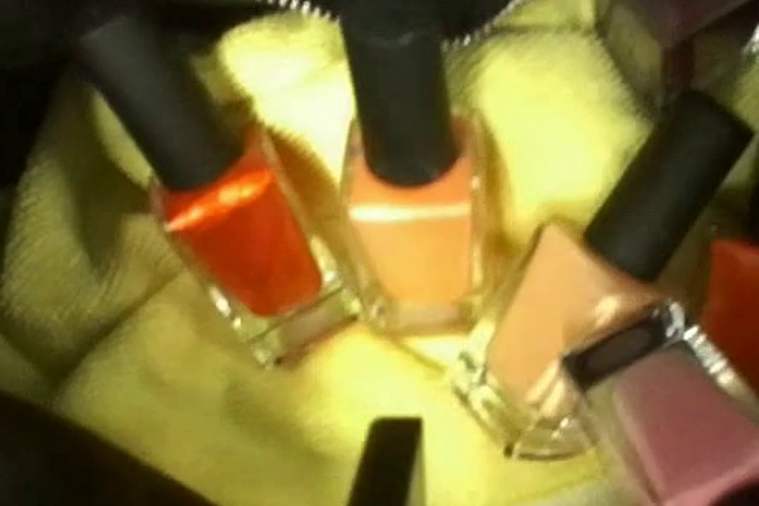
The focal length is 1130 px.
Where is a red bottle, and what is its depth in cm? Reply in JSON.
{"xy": [227, 205], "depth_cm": 21.9}
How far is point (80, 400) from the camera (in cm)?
24.0
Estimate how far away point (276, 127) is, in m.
0.23
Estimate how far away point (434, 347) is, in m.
0.24
